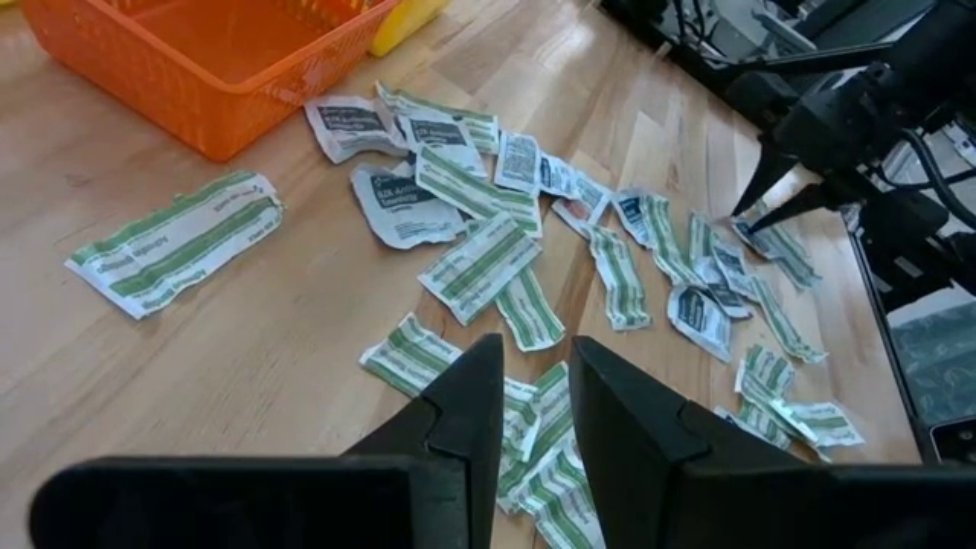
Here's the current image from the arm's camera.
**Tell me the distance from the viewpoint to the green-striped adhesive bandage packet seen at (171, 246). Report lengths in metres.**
about 0.202 m

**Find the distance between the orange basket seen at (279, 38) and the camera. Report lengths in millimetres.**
about 300 mm

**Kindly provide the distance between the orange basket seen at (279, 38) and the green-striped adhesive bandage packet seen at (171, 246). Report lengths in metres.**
about 0.166 m

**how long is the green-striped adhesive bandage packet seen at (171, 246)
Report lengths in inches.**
about 3.2 in

